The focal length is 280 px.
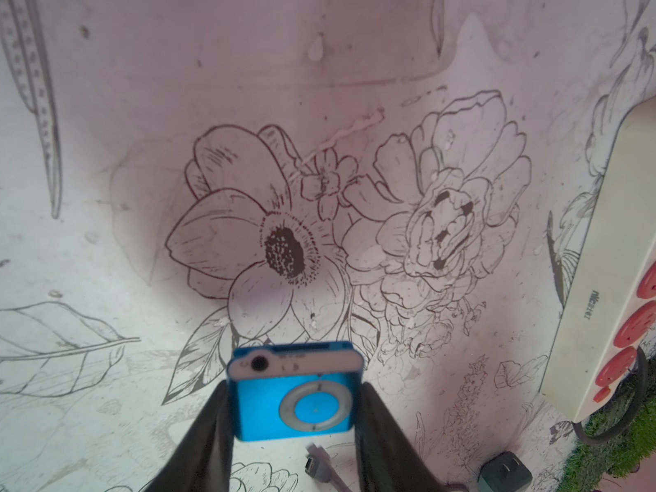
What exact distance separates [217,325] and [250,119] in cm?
7.5

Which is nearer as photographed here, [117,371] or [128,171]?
[128,171]

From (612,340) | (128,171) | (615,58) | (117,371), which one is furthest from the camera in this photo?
(612,340)

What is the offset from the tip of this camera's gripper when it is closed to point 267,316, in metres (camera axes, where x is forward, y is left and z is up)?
(0.023, 0.016, 0.020)

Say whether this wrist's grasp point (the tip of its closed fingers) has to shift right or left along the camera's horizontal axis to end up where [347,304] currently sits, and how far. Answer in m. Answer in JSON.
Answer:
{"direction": "right", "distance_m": 0.020}

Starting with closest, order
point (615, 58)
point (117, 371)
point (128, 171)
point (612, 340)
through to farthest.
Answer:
1. point (128, 171)
2. point (117, 371)
3. point (615, 58)
4. point (612, 340)

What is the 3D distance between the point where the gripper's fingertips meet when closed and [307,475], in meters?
0.132

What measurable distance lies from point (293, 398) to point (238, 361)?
0.019m

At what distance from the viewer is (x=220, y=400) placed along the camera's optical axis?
80 mm

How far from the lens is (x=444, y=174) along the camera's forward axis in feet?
0.419

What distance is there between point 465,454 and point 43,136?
0.374 meters

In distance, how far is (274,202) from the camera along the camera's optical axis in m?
0.099

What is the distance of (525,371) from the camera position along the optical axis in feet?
0.851

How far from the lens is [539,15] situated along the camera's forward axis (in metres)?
0.115

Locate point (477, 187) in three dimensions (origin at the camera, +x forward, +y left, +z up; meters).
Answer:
(0.140, -0.070, 0.026)

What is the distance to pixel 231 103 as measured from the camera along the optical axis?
3.15 inches

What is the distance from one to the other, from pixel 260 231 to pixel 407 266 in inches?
3.05

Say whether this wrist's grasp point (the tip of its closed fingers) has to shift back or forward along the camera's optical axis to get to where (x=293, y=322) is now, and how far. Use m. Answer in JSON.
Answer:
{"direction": "forward", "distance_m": 0.031}

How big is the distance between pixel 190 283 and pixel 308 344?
0.048 meters

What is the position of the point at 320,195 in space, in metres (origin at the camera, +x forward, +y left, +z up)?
(0.106, 0.004, 0.018)

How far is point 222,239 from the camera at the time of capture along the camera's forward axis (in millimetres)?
96

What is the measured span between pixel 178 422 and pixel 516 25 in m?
0.209

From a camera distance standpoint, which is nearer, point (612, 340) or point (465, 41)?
point (465, 41)

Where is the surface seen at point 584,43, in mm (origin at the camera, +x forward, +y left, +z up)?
(131, -108, 81)

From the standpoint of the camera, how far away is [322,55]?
8.6cm

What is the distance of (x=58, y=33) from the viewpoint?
0.058m
